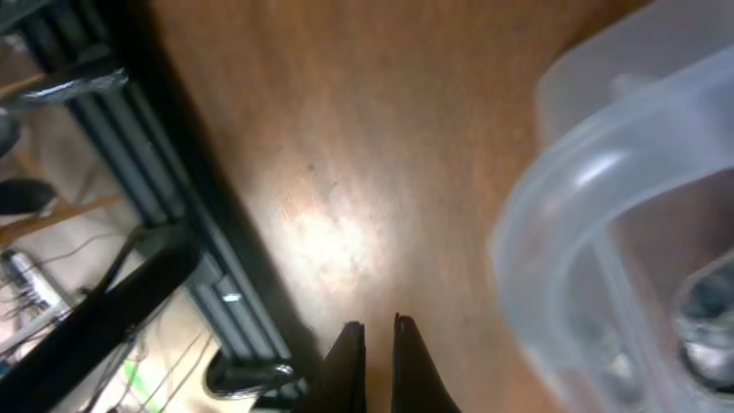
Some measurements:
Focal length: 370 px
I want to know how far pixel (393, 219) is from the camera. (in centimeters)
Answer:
About 21.6 centimeters from the camera.
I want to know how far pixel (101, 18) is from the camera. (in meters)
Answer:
The depth is 0.183 meters.
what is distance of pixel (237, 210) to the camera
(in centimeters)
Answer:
About 24.3 centimeters.
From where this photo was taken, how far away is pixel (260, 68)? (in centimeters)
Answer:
19.3 centimeters, roughly.
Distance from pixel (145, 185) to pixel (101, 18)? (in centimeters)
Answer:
Around 9.2 centimeters, point to point.
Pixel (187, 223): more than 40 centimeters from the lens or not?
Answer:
nope
